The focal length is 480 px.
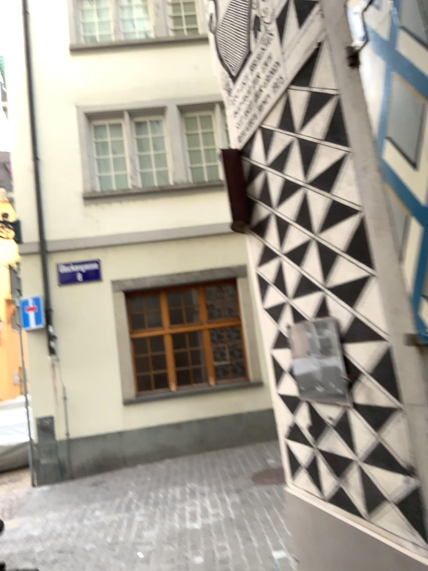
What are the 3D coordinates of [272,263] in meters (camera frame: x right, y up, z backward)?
(0.34, 0.12, -2.88)

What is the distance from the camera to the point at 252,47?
2.84 meters

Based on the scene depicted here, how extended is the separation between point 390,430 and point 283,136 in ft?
5.14

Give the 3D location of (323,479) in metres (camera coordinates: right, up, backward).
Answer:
(0.56, -1.01, -2.49)

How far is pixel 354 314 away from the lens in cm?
210

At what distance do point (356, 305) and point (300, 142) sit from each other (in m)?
0.88

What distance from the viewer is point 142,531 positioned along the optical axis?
15.3 feet

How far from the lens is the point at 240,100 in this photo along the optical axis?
306 centimetres

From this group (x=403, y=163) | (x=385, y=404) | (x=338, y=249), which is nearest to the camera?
(x=403, y=163)

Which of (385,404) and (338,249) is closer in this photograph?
(385,404)

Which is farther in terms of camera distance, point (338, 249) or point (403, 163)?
point (338, 249)

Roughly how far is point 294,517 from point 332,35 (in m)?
2.55

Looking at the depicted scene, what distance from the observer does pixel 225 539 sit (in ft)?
13.7

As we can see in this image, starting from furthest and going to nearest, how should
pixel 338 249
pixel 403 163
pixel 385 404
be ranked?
1. pixel 338 249
2. pixel 385 404
3. pixel 403 163

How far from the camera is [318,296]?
2379 mm

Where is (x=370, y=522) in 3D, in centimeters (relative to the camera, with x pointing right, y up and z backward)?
(68, -105, -212)

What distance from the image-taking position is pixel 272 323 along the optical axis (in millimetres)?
2992

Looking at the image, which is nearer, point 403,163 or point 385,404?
point 403,163

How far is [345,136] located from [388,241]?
0.51m

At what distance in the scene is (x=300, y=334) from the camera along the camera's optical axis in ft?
8.50

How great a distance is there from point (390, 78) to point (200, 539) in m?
3.99

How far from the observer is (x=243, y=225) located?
3.11 meters

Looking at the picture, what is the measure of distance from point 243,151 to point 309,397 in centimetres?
159
